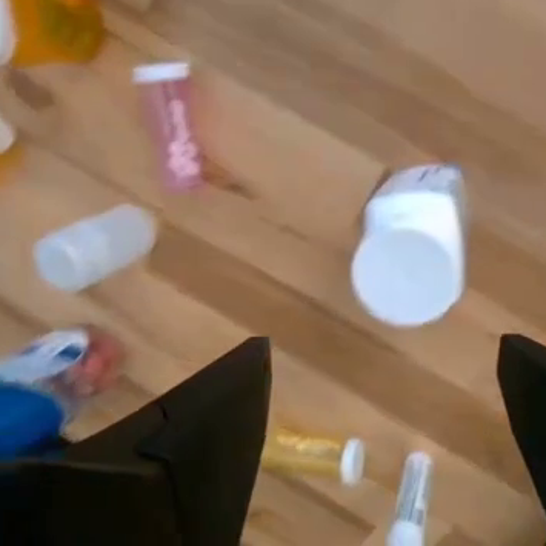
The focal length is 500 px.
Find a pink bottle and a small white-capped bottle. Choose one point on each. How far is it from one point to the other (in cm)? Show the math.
Pink bottle: at (159, 77), depth ~ 24.3 cm
Small white-capped bottle: at (416, 483), depth ~ 30.2 cm
Offset in the image plane ~ 26.2 cm
Depth offset = 30.2 - 24.3 = 5.9 cm
Total distance = sqrt(offset in the image plane**2 + depth offset**2) = sqrt(26.2**2 + 5.9**2) = 26.9 cm
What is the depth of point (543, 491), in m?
0.088
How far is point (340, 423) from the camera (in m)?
0.318
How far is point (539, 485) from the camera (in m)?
0.090
